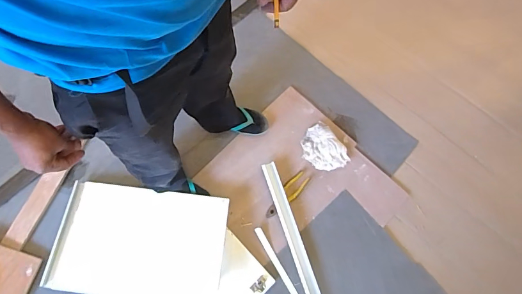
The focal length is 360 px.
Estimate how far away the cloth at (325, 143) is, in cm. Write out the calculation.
Endpoints: (308, 127), (343, 167)
Physical size ~ 19.7 cm
Size in pixels = sqrt((343 - 308)**2 + (167 - 127)**2) = 53 px
Depth = focal length * physical size / size in pixels = 360 * 19.7 / 53 = 133.8 cm
